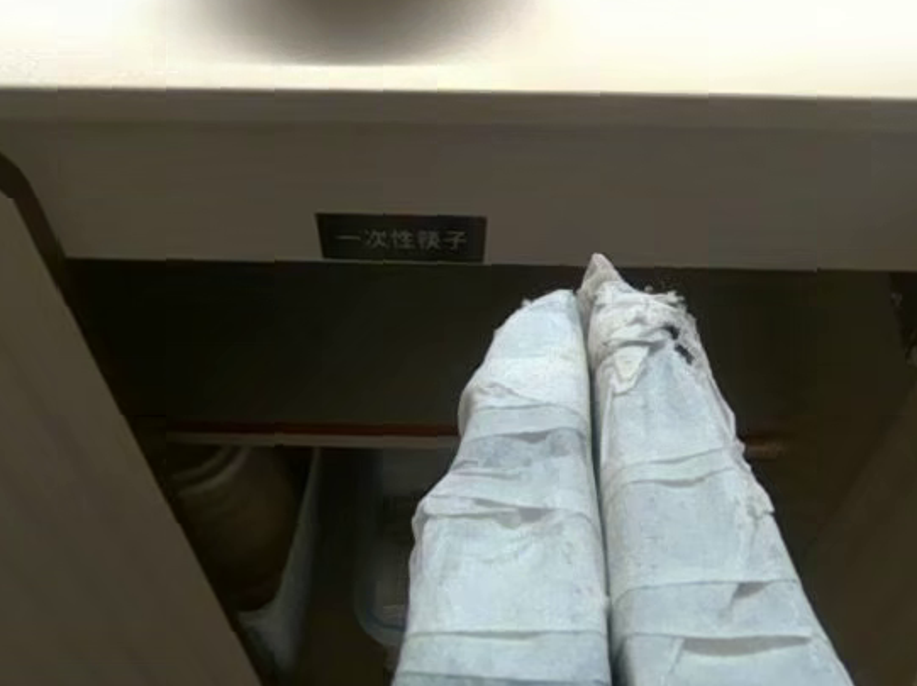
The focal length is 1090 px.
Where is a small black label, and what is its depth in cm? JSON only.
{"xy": [402, 236], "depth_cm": 41.6}
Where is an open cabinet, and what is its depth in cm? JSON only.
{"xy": [356, 359], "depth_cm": 77.6}
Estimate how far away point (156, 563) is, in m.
0.647
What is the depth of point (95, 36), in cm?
35.5
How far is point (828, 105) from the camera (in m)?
0.349
